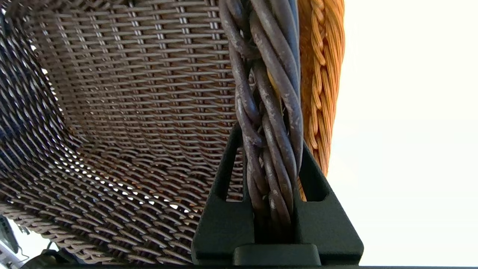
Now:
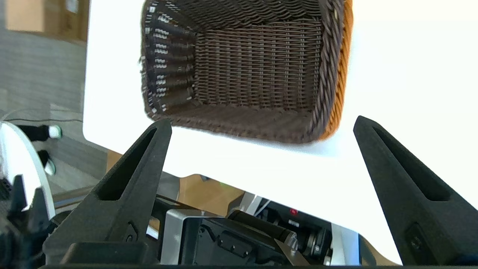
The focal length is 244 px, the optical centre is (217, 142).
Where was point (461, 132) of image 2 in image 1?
out of view
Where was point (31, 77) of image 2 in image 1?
out of view
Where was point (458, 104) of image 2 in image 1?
out of view
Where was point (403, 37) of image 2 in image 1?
out of view
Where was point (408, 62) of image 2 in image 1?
out of view
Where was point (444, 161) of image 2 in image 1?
out of view
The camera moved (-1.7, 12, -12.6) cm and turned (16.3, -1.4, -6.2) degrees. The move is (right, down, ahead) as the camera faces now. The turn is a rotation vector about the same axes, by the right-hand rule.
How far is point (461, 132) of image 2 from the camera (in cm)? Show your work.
In image 1: out of view, so can't triangulate
Depth ≈ 31.6 cm
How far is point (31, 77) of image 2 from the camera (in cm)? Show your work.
In image 1: out of view, so can't triangulate
Depth ≈ 178.1 cm
